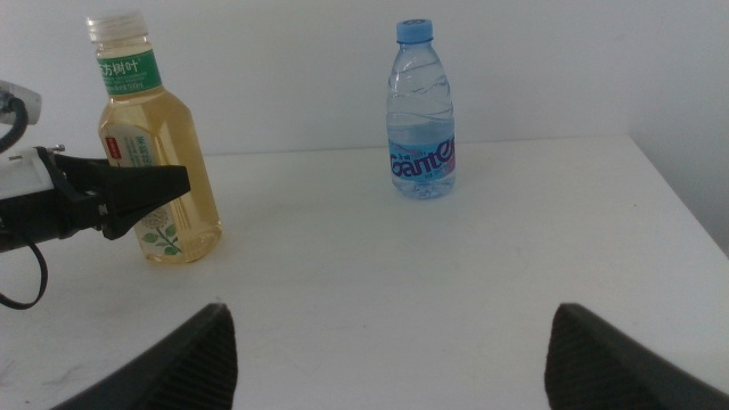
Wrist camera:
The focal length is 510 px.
> depth of the tea bottle at pixel <154, 161>
0.399 meters
> How far off is the point at <262, 358> from whoever took this picture?
0.346 meters
> how far behind the point at <108, 42>, depth-wise, is the point at <534, 83>?
0.215 meters
> Compare the depth of the point at <702, 139> and the point at <164, 296>. Which is farther?
The point at <702, 139>
> the depth at the point at <235, 212>?
0.526 meters
> What's the z-distance of the point at <180, 81> from the camera?
0.636 meters
